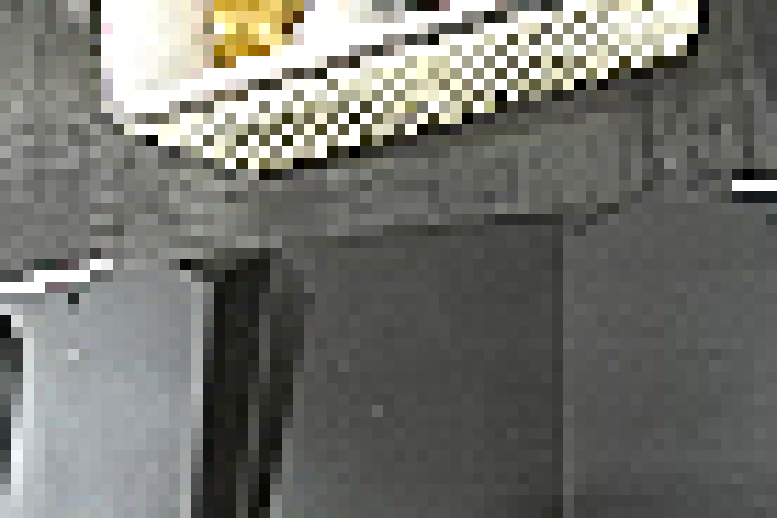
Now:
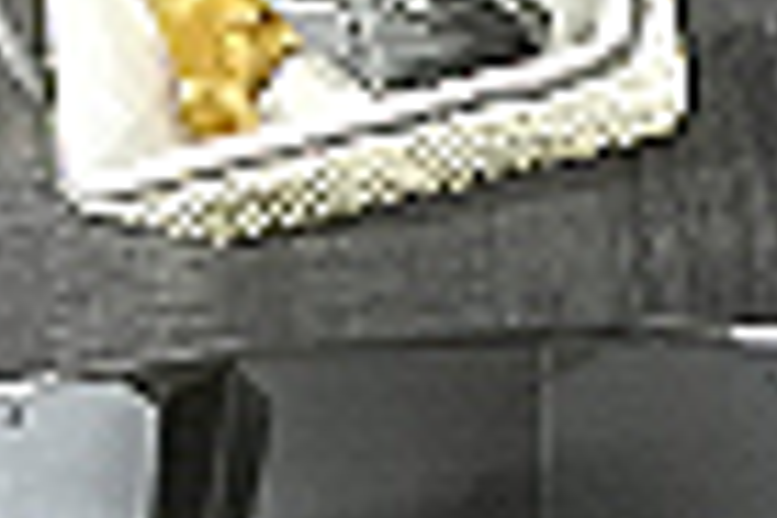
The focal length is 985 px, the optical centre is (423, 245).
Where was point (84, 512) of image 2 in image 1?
[142, 379]
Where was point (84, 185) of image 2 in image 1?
[128, 106]
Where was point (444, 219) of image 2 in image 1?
[466, 146]
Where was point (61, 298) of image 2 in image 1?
[98, 231]
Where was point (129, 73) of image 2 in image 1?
[168, 11]
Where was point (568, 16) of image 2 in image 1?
out of view
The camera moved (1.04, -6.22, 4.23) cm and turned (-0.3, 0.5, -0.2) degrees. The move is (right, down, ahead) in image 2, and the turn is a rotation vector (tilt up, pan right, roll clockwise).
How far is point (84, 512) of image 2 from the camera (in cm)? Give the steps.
In image 1: (142, 379)
Lens distortion: small
Corrected for the turn = (142, 379) rotated by (0.3, -0.5, 0.2) degrees = (132, 373)
Disparity in y = 373 - 512 = -139 px
Pixels from centre = 373 - 245 = 128 px
Depth = (focal length × move down - pixels from centre × move ahead) / disparity = (985 × (-6.22) - 128 × 4.23) / (-139) = (-6126.7 - 541.44) / (-139) = -6668.14 / (-139) = 48.0 cm
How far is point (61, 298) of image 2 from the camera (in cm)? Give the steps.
In image 1: (98, 231)
Lens distortion: small
Corrected for the turn = (98, 231) rotated by (0.3, -0.5, 0.2) degrees = (88, 225)
Disparity in y = 225 - 298 = -73 px
Pixels from centre = 225 - 245 = -20 px
Depth = (focal length × move down - pixels from centre × move ahead) / disparity = (985 × (-6.22) - (-20) × 4.23) / (-73) = (-6126.7 - (-84.6)) / (-73) = -6042.1 / (-73) = 82.8 cm
